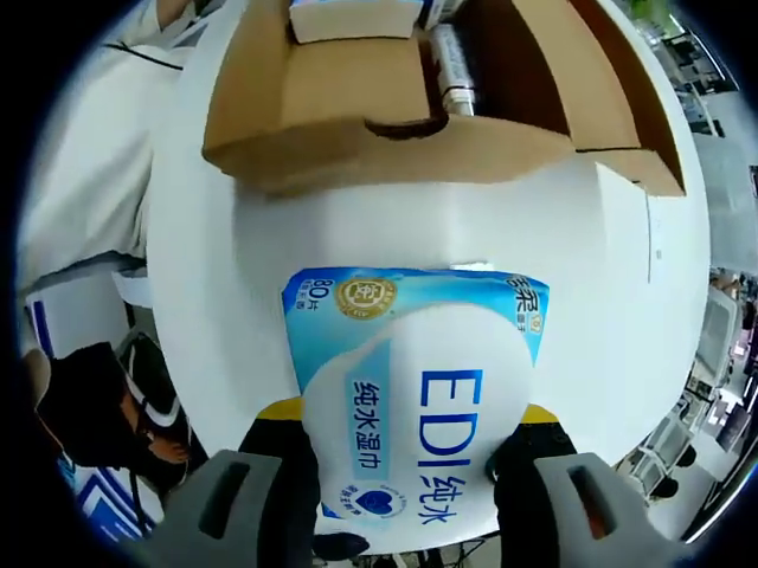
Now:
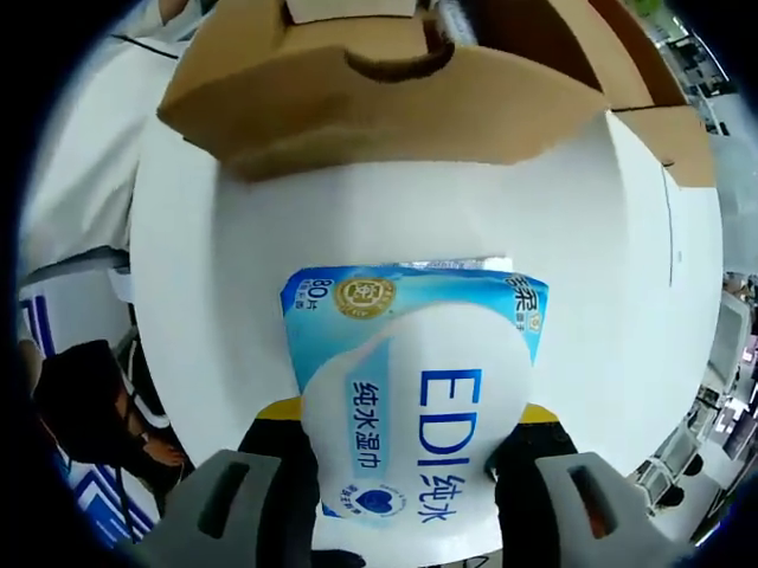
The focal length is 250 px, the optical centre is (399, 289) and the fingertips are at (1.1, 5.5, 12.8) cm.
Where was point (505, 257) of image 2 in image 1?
[487, 262]
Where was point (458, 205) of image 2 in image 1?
[451, 216]
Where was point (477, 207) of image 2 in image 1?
[466, 219]
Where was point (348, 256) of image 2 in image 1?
[348, 258]
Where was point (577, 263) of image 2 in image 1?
[558, 265]
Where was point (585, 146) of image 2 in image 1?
[566, 167]
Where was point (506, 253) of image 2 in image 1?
[487, 259]
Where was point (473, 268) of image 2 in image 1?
[469, 269]
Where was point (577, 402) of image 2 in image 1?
[573, 398]
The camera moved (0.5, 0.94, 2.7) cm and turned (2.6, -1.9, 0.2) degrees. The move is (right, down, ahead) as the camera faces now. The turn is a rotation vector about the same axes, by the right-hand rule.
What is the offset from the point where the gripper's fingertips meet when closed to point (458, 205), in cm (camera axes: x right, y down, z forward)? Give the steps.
Same point in image 1: (451, 216)
Lens distortion: too large to triangulate
Depth ≈ 13.5 cm
Right of the camera ≈ 3.4 cm
Down from the camera ≈ -4.9 cm
From the fingertips = (right, down, depth) - fingertips = (3.4, -4.9, 13.5) - (1.1, 5.5, 12.8) = (2.3, -10.4, 0.7) cm
Would closing now pinch that exact spot? no
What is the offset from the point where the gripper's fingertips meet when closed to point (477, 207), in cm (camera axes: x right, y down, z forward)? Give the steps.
Same point in image 1: (466, 219)
Lens distortion: too large to triangulate
Depth ≈ 13.6 cm
Right of the camera ≈ 4.6 cm
Down from the camera ≈ -4.8 cm
From the fingertips = (right, down, depth) - fingertips = (4.6, -4.8, 13.6) - (1.1, 5.5, 12.8) = (3.5, -10.3, 0.8) cm
Would closing now pinch that exact spot? no
